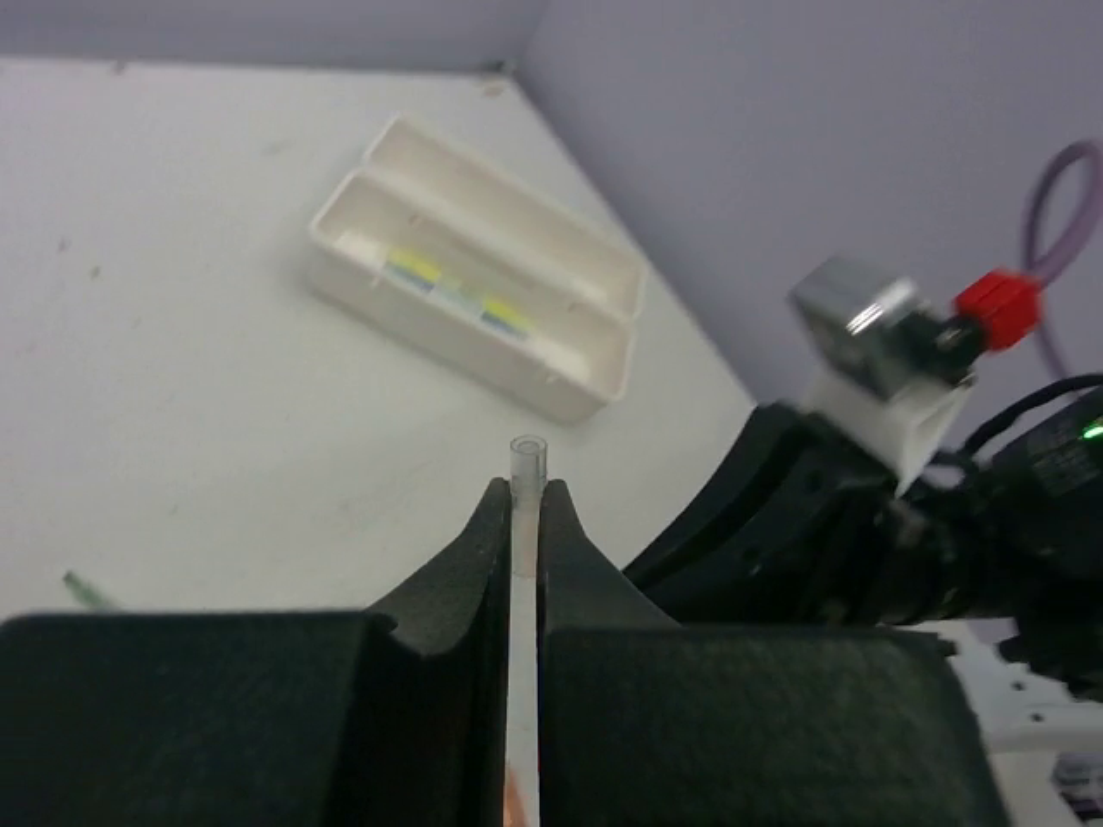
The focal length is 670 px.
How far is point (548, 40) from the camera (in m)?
0.854
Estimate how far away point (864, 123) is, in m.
0.627
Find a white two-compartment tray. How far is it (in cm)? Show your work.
Position in the image: (442, 250)
Edges: (339, 188), (630, 363)
Size in pixels = √((630 − 339)² + (363 − 188)²) = 340 px
True size ≈ 27.4 cm
Depth = focal length × true size / size in pixels = 670 × 27.4 / 340 = 54.0 cm
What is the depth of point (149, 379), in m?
0.429
